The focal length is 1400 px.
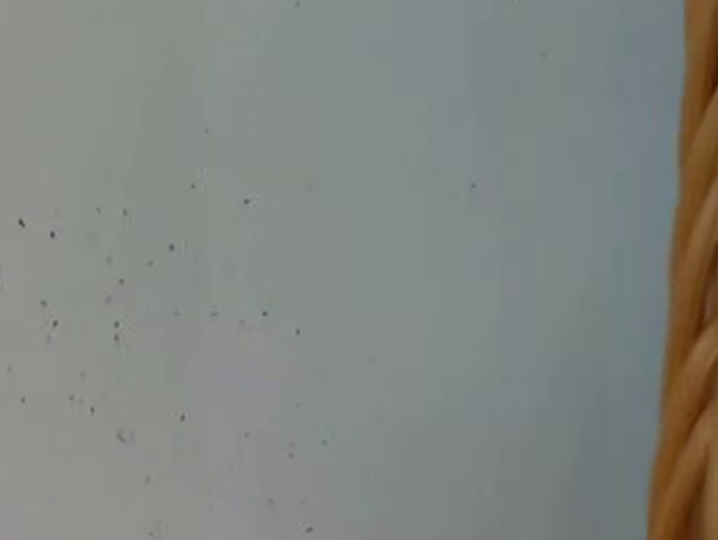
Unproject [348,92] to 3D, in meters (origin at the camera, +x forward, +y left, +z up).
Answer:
(0.243, 0.002, 0.031)

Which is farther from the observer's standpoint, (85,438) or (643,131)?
(643,131)

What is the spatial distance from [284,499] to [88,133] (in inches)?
2.80

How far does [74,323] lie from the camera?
222 mm

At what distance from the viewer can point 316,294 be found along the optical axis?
242 mm

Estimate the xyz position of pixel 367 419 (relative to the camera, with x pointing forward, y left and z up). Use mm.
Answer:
(249, -1, -27)

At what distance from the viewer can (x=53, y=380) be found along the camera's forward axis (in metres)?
0.222

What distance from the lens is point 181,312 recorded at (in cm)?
23.0

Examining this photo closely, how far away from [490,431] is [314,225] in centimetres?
5.6

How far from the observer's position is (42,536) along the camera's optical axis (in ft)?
0.736

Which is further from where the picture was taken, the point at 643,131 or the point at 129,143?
the point at 643,131

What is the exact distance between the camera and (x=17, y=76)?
0.218 meters

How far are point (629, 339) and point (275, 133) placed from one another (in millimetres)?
92

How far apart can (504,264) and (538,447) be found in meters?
0.037

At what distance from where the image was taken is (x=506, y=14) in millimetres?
260

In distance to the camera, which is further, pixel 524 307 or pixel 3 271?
pixel 524 307

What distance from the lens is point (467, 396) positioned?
10.30 inches

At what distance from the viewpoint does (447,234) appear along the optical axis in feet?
0.841

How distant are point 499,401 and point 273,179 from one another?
6.5 cm

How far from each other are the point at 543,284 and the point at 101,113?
9.4cm

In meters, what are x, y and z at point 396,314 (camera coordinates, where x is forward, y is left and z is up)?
(0.251, -0.007, -0.008)
